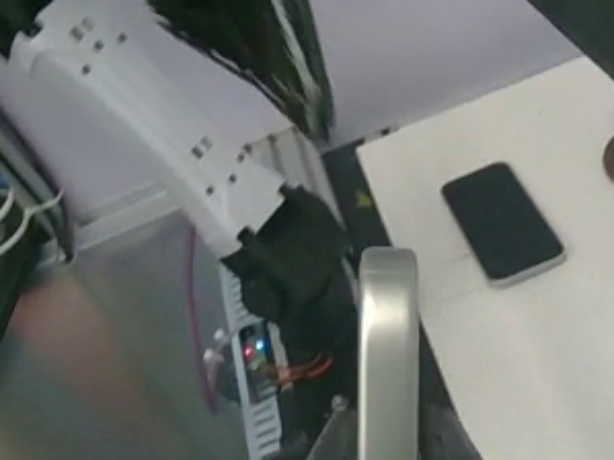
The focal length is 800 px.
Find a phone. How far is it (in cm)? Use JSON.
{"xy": [514, 243], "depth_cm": 69.4}
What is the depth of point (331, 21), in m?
0.806
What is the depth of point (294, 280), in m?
0.585
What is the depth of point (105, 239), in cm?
87.7
